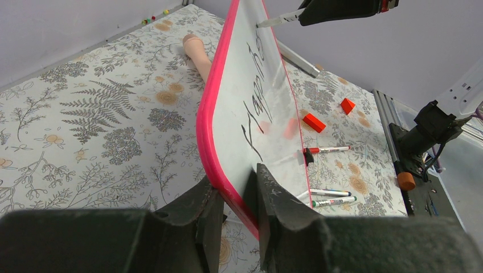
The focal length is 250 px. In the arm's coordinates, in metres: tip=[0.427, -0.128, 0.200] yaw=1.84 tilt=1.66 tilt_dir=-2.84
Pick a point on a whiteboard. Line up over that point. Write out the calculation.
Whiteboard: at (249, 135)
Going straight down, the gripper lands at: (239, 169)
Error right in the picture: about 0.002 m
Error up in the picture: about 0.020 m
Picture right, in the arm's axes = (cos(yaw), sin(yaw)) = (cos(1.84), sin(1.84)) = (-0.266, 0.964)
Picture up, in the arm's axes = (-sin(yaw), cos(yaw)) = (-0.964, -0.266)
Move = error right * picture right + error up * picture up = 0.002 * (-0.266, 0.964) + 0.020 * (-0.964, -0.266) = (-0.020, -0.003) m
Goal = tip + move = (0.427, -0.128) + (-0.020, -0.003) = (0.407, -0.131) m
Distance to move = sqrt((-0.020)^2 + (-0.003)^2) = 0.02022 m
Lined up already (within 0.02 m)? 0.02022 >= 0.02, so no
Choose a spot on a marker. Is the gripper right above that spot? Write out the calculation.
Marker: at (338, 201)
Going straight down, the gripper lands at: (239, 169)
Error right in the picture: about 0.241 m
Error up in the picture: about 0.137 m (as if seen from straight overhead; perspective puts the point's pixel below the landing spot)
Picture right, in the arm's axes = (cos(yaw), sin(yaw)) = (cos(1.84), sin(1.84)) = (-0.266, 0.964)
Picture up, in the arm's axes = (-sin(yaw), cos(yaw)) = (-0.964, -0.266)
Move = error right * picture right + error up * picture up = 0.241 * (-0.266, 0.964) + 0.137 * (-0.964, -0.266) = (-0.196, 0.196) m
Goal = tip + move = (0.427, -0.128) + (-0.196, 0.196) = (0.231, 0.068) m
Distance to move = sqrt((-0.196)^2 + 0.196^2) = 0.277 m
Lined up (within 0.02 m)? 0.277 >= 0.02, so no
